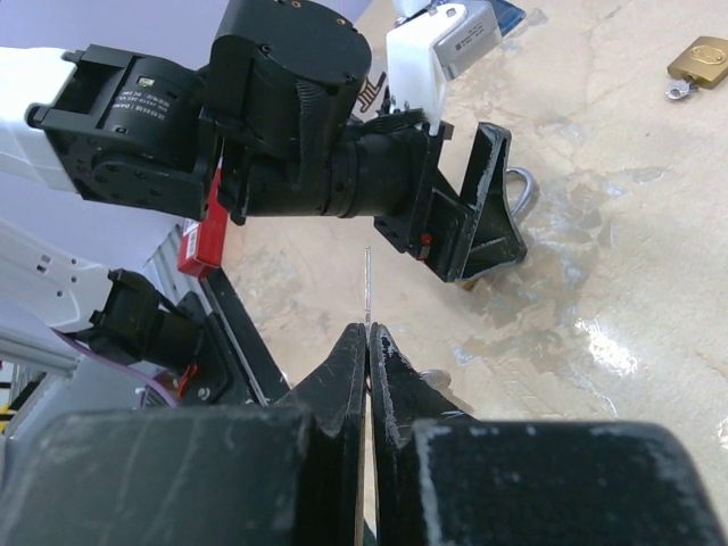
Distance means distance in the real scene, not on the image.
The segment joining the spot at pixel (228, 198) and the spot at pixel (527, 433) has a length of 10.0 in.
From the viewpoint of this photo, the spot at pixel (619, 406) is 10.6 in away.
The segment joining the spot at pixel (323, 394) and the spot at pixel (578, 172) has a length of 13.3 in.
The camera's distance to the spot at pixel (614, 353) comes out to 11.2 in.
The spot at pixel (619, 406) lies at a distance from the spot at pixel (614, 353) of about 1.3 in.
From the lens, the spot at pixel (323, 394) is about 3.4 in away.
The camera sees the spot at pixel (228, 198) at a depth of 10.3 in.
